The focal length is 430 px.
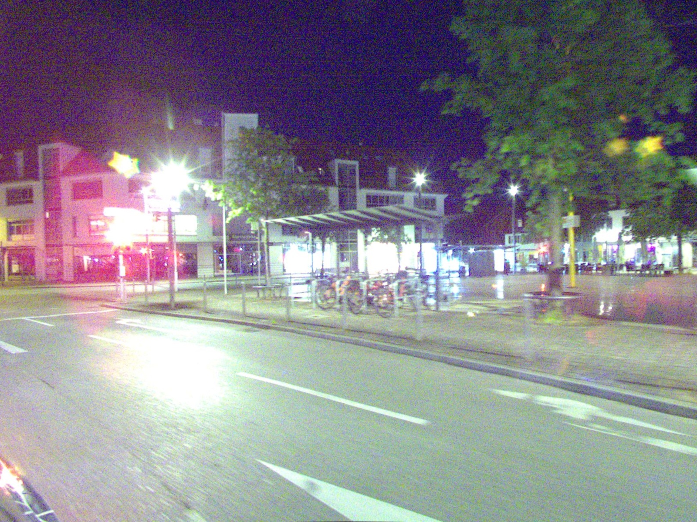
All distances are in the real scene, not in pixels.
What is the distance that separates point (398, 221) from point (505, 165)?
11.4 feet

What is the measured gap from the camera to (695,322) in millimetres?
8270

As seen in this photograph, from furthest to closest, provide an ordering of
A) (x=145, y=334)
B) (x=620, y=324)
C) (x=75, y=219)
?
(x=75, y=219), (x=145, y=334), (x=620, y=324)

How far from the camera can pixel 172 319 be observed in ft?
42.3

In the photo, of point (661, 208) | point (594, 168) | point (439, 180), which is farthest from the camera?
point (439, 180)

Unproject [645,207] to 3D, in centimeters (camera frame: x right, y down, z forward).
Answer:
(2266, -394, 3283)

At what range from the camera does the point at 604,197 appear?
9.49m

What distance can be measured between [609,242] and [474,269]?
25571mm

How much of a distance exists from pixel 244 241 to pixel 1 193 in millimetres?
26157

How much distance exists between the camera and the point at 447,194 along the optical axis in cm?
6075

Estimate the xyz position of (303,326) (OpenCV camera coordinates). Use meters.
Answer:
(-0.98, 1.40, 9.61)

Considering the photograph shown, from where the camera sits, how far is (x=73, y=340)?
9.21 metres

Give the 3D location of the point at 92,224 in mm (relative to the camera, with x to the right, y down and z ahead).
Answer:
(-24596, -3423, 42131)

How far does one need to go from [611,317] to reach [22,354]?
11.4 meters

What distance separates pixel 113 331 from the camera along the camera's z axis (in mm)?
10567

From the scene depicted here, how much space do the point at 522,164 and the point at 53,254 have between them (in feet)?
162

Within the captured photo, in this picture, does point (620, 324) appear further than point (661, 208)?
No

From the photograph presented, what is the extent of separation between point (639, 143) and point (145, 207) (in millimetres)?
42626

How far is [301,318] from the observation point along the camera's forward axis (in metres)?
11.1

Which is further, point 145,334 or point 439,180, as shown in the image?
point 439,180

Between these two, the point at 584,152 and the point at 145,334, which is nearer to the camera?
the point at 584,152

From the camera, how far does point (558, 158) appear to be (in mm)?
8948

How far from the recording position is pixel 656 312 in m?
9.96
